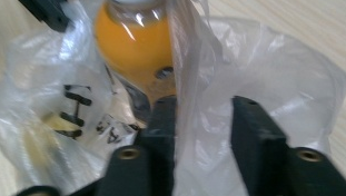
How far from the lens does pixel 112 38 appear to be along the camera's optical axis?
0.124 metres

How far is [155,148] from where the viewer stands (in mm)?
73

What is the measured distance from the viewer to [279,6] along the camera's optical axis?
0.996ft

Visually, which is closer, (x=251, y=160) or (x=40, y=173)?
(x=251, y=160)

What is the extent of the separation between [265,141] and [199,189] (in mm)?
147

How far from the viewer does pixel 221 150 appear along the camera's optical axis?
0.704 ft

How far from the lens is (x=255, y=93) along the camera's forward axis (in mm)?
234

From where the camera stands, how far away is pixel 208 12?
279mm

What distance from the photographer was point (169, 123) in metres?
0.081

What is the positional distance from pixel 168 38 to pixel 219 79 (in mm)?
127

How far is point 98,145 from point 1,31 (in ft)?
0.708

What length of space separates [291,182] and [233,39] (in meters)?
0.205

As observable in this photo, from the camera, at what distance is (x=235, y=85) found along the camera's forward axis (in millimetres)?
236

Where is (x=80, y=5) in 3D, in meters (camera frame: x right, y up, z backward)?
(-0.072, 0.073, -0.190)

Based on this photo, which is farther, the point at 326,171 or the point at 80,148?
the point at 80,148

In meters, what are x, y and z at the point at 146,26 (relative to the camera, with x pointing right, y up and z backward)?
(-0.013, 0.035, -0.117)

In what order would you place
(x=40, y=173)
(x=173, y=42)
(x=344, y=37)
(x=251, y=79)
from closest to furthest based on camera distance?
1. (x=173, y=42)
2. (x=40, y=173)
3. (x=251, y=79)
4. (x=344, y=37)

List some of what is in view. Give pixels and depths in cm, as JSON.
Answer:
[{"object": "bottle", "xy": [134, 35], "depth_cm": 11.9}]
